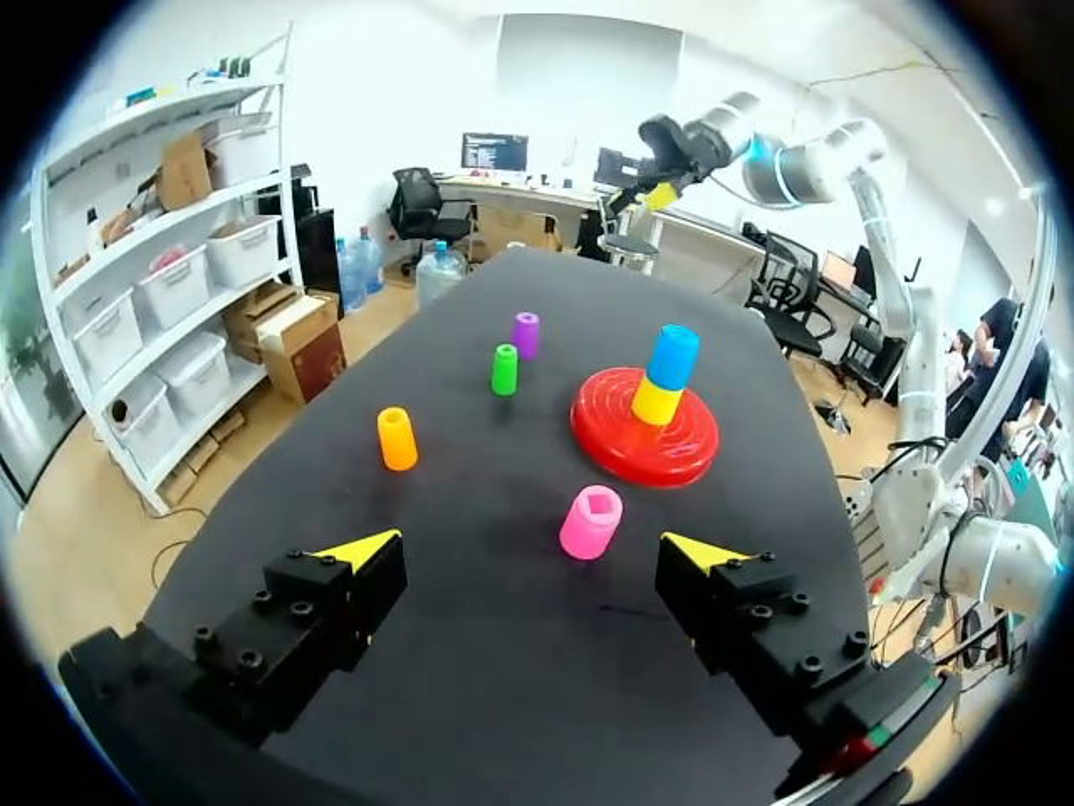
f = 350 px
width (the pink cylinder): 0.037 metres
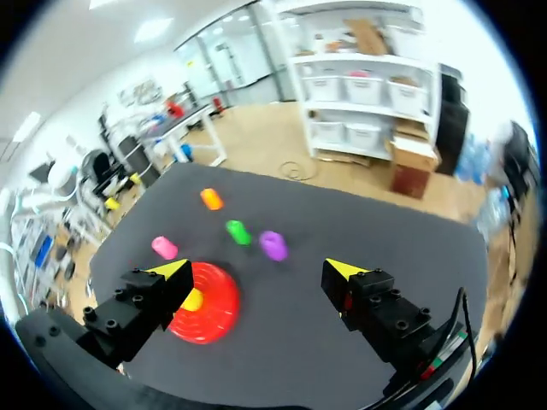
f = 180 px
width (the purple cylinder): 0.044 metres
